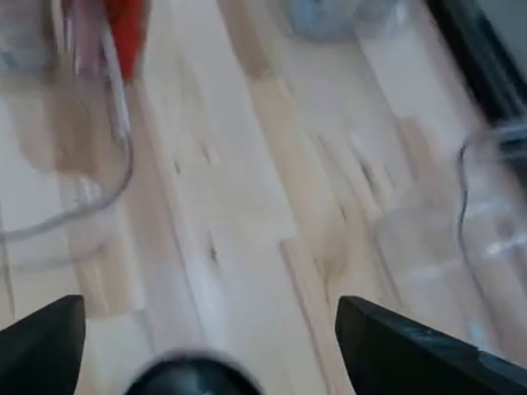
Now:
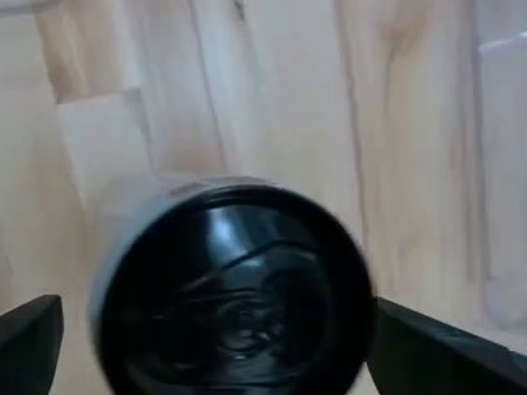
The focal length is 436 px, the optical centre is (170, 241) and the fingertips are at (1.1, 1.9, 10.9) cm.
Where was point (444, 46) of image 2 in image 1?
[366, 271]
